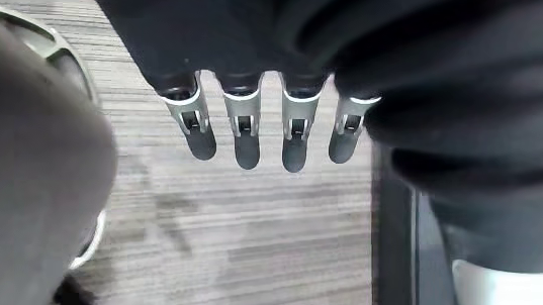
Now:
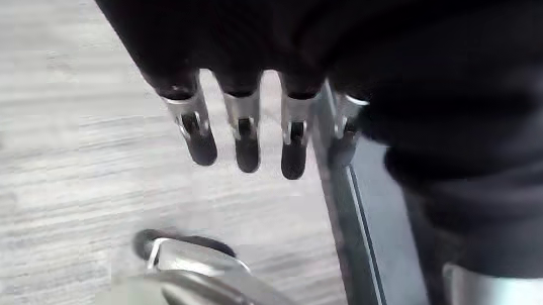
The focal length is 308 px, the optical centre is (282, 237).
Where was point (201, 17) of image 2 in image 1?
on the gripper
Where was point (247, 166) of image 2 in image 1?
on the gripper
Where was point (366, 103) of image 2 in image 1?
on the gripper
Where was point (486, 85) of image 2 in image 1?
on the gripper
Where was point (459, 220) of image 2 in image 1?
on the gripper
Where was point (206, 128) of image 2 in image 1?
on the gripper
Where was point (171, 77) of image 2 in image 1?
on the gripper
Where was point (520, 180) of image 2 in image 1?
on the gripper
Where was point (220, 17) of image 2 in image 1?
on the gripper
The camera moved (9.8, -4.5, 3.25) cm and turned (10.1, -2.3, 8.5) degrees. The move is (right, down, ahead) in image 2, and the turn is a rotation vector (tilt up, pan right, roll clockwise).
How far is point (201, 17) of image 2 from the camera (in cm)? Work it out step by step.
In image 1: it moves with the camera, so can't triangulate
Depth ≈ 6.7 cm
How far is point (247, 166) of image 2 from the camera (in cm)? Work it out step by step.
In image 1: it moves with the camera, so can't triangulate
Depth ≈ 16.4 cm
